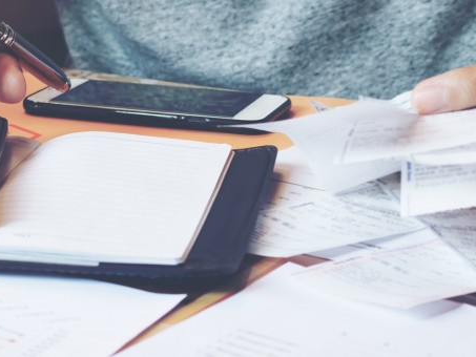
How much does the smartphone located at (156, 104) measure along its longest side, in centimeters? 14.9
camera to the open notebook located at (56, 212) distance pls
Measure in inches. 15.3
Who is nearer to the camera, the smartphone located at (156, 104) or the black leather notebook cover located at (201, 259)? black leather notebook cover
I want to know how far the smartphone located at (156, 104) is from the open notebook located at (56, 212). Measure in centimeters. 19.5
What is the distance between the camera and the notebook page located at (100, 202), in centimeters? 39.9
